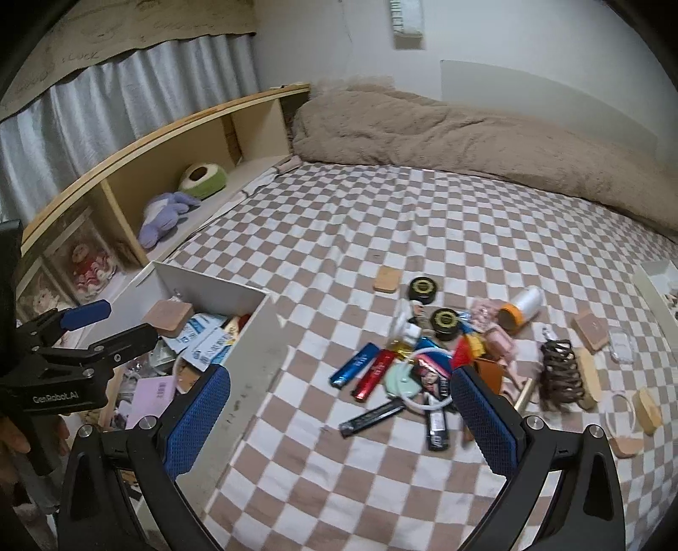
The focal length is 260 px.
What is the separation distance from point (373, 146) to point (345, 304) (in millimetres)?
628

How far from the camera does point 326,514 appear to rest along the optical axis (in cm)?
20.1

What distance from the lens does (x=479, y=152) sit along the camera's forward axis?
680mm

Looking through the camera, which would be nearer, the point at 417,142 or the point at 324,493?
the point at 324,493

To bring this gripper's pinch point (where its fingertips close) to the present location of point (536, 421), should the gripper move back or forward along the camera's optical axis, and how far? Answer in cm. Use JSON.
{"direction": "back", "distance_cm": 6.9}

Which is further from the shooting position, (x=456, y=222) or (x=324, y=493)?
(x=456, y=222)

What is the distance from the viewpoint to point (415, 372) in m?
0.30

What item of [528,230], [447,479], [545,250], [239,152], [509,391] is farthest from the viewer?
[239,152]

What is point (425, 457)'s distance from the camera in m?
0.24

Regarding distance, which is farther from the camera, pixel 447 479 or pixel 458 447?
pixel 458 447

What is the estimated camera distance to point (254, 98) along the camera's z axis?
0.66 meters

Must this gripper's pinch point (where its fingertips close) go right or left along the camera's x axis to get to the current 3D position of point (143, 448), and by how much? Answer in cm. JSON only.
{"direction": "left", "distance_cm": 5.9}

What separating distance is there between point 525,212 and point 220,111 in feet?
2.91

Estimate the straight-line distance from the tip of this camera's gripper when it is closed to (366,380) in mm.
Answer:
204

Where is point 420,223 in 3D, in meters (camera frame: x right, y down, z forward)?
(0.176, -0.152, 0.552)

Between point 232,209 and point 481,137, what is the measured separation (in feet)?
2.72

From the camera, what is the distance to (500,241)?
47.4 cm

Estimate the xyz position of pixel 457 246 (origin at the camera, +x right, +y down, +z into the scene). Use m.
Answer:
(0.231, -0.090, 0.482)

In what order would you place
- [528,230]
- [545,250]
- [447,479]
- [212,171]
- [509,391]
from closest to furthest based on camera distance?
[447,479], [509,391], [545,250], [528,230], [212,171]

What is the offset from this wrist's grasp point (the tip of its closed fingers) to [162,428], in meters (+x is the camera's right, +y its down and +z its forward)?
(-0.058, 0.007, -0.069)

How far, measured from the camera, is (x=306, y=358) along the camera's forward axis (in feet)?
1.17

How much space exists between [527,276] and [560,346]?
0.19 m

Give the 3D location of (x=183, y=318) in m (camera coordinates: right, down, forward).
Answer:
(-0.229, 0.038, 0.328)

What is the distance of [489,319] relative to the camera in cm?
33.7

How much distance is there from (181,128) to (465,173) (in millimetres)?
847

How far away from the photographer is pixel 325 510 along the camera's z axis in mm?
206

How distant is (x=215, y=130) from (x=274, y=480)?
1120 mm
